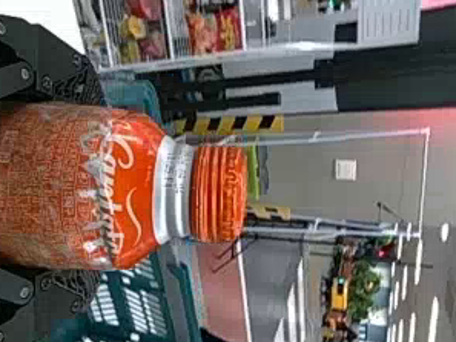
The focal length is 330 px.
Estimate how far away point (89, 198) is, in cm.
12.1
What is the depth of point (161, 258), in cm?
48.5
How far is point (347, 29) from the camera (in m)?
1.254
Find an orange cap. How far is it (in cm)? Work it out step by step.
Position in the image: (218, 194)
Opposite edges: (218, 147), (218, 241)
Apparent size = 241 - 147 = 94 px
Physical size ≈ 4.0 cm
Depth = focal length * physical size / apparent size = 330 * 4.0 / 94 = 14.0 cm
